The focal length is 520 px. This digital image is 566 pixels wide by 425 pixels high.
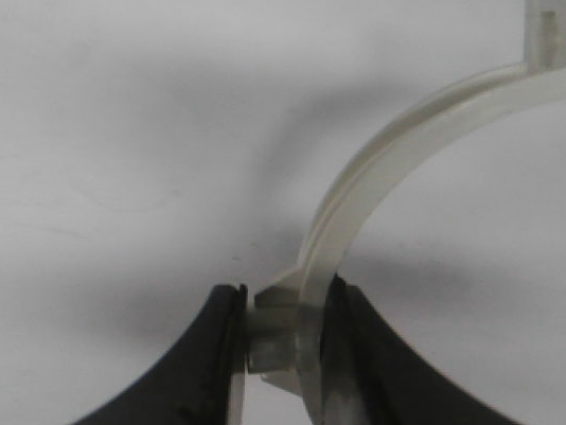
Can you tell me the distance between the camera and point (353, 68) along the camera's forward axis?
189mm

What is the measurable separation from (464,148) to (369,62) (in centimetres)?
5.0

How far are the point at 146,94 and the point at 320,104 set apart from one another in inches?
2.43

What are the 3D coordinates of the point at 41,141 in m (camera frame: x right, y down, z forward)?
(-0.082, -0.024, 0.179)

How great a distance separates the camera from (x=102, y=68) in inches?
6.98

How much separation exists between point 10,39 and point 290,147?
0.101 metres

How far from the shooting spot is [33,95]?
0.176 meters

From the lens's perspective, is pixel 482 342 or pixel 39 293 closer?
pixel 39 293

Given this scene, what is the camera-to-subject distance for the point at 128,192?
0.185 meters

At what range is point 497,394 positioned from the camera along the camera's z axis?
0.219 m

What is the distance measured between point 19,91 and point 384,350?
0.492 ft

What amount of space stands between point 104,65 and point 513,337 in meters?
0.189

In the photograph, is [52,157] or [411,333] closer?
[52,157]

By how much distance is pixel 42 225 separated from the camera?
183mm

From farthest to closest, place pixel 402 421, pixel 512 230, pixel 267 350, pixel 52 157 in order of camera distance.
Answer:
pixel 512 230 > pixel 52 157 > pixel 267 350 > pixel 402 421

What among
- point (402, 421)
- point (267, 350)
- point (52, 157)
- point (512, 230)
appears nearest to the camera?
point (402, 421)

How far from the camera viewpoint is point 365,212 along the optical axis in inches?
4.48

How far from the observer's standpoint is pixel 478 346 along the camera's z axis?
8.42 inches

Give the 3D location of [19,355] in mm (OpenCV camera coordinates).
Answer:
(-95, 51, 190)

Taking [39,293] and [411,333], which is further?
[411,333]

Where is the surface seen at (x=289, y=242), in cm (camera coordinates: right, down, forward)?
(0.3, 1.1, 19.6)

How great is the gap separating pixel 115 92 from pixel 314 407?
4.78 inches

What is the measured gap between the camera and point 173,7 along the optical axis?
0.582 feet
